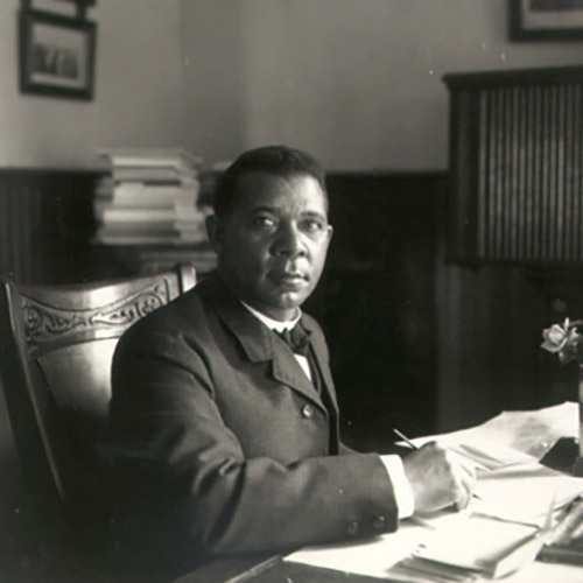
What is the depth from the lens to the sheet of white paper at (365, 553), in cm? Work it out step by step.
Edges: (289, 563), (426, 528)
True size across the view: about 18.5 cm
Apparent size = sqrt((426 - 289)^2 + (563 - 528)^2) = 141 px
Focal length: about 970 px
Depth = focal length * true size / apparent size = 970 * 18.5 / 141 = 127.3 cm
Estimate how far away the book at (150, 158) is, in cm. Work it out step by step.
Edges: (102, 156), (201, 159)
True size across the view: about 34.9 cm
Apparent size = sqrt((201 - 102)^2 + (159 - 156)^2) = 99 px
Depth = focal length * true size / apparent size = 970 * 34.9 / 99 = 341.9 cm
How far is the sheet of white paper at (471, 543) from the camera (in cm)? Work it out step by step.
Edges: (427, 536), (534, 558)
True size across the view: about 14.3 cm
Apparent size = sqrt((534 - 427)^2 + (558 - 536)^2) = 109 px
Depth = focal length * true size / apparent size = 970 * 14.3 / 109 = 127.3 cm
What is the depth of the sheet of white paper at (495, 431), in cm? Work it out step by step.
Edges: (414, 443), (579, 419)
True size across the view: about 32.4 cm
Apparent size = sqrt((579 - 414)^2 + (443 - 419)^2) = 167 px
Depth = focal length * true size / apparent size = 970 * 32.4 / 167 = 188.2 cm
